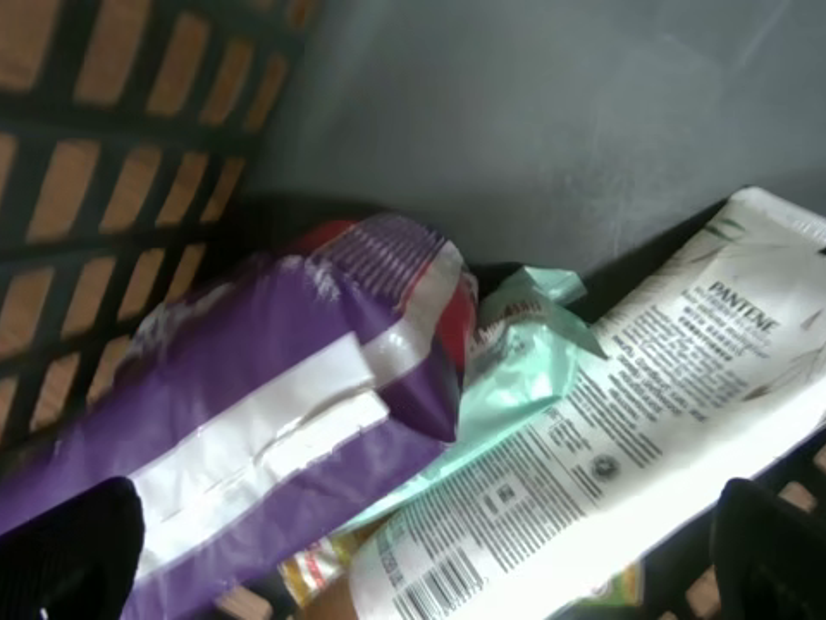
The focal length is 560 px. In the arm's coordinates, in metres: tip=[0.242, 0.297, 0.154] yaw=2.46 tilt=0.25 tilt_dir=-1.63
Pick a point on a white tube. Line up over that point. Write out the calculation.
White tube: at (783, 316)
Where the gripper would land: (423, 465)
Offset right in the picture ≈ 0.093 m
Offset up in the picture ≈ 0.017 m
Picture right, in the arm's axes = (cos(yaw), sin(yaw)) = (cos(2.46), sin(2.46)) = (-0.777, 0.630)
Picture up, in the arm's axes = (-sin(yaw), cos(yaw)) = (-0.630, -0.777)
Move = offset right × picture right + offset up × picture up = 0.093 × (-0.777, 0.630) + 0.017 × (-0.630, -0.777) = (-0.083, 0.045) m
Target = tip + move = (0.242, 0.297) + (-0.083, 0.045) = (0.159, 0.342) m
Distance to move = √((-0.083)² + 0.045²) = 0.094 m
Already lined up (within 0.02 m)? 0.094 ≥ 0.02, so no
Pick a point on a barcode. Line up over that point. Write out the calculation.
Barcode: at (451, 582)
Where the gripper would land: (423, 465)
Offset right in the picture ≈ 0.004 m
Offset up in the picture ≈ -0.060 m
Picture right, in the arm's axes = (cos(yaw), sin(yaw)) = (cos(2.46), sin(2.46)) = (-0.777, 0.630)
Picture up, in the arm's axes = (-sin(yaw), cos(yaw)) = (-0.630, -0.777)
Move = offset right × picture right + offset up × picture up = 0.004 × (-0.777, 0.630) + (-0.060) × (-0.630, -0.777) = (0.035, 0.049) m
Target = tip + move = (0.242, 0.297) + (0.035, 0.049) = (0.277, 0.346) m
Distance to move = √(0.035² + 0.049²) = 0.060 m
Already lined up (within 0.02 m)? 0.060 ≥ 0.02, so no
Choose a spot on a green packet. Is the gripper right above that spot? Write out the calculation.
Green packet: at (536, 338)
Where the gripper would land: (423, 465)
Offset right in the picture ≈ 0.024 m
Offset up in the picture ≈ 0.012 m
Picture right, in the arm's axes = (cos(yaw), sin(yaw)) = (cos(2.46), sin(2.46)) = (-0.777, 0.630)
Picture up, in the arm's axes = (-sin(yaw), cos(yaw)) = (-0.630, -0.777)
Move = offset right × picture right + offset up × picture up = 0.024 × (-0.777, 0.630) + 0.012 × (-0.630, -0.777) = (-0.026, 0.006) m
Target = tip + move = (0.242, 0.297) + (-0.026, 0.006) = (0.216, 0.303) m
Distance to move = √((-0.026)² + 0.006²) = 0.027 m
Lined up (within 0.02 m)? 0.027 ≥ 0.02, so no
